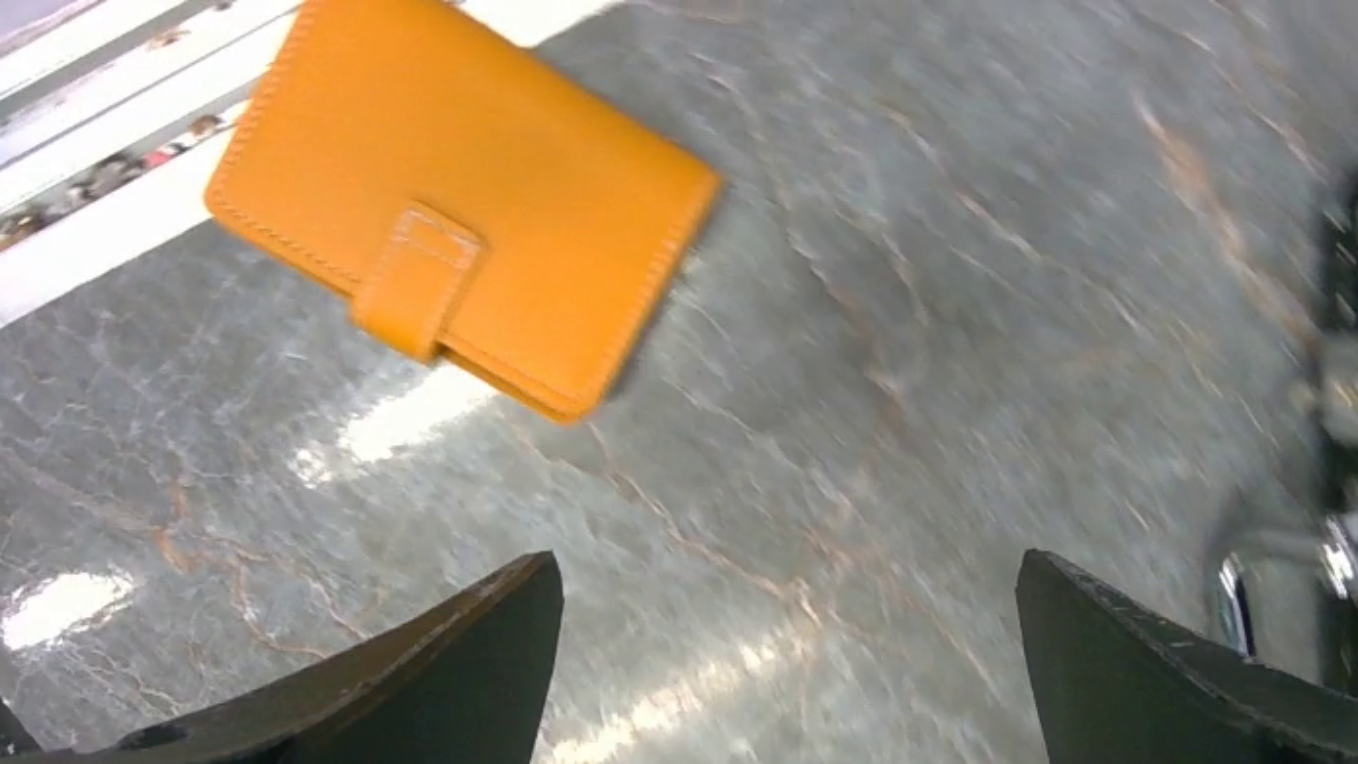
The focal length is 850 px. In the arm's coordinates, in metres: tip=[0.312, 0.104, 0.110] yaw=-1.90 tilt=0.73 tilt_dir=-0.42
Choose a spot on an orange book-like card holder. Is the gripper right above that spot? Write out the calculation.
Orange book-like card holder: pixel (436, 176)
Spot straight below the gripper: (762, 485)
Gap right in the image: about -0.079 m
Gap up in the image: about 0.081 m
Image right, in the arm's axes = (cos(yaw), sin(yaw)) = (cos(-1.90), sin(-1.90)) = (-0.323, -0.946)
Image up, in the arm's axes = (-sin(yaw), cos(yaw)) = (0.946, -0.323)
Move = gap right * image right + gap up * image up = -0.079 * (-0.323, -0.946) + 0.081 * (0.946, -0.323) = (0.102, 0.049) m
Target = tip + move = (0.312, 0.104) + (0.102, 0.049) = (0.414, 0.153) m
Length of the move = sqrt(0.102^2 + 0.049^2) = 0.113 m
Lined up (within 0.02 m)? 0.113 >= 0.02, so no
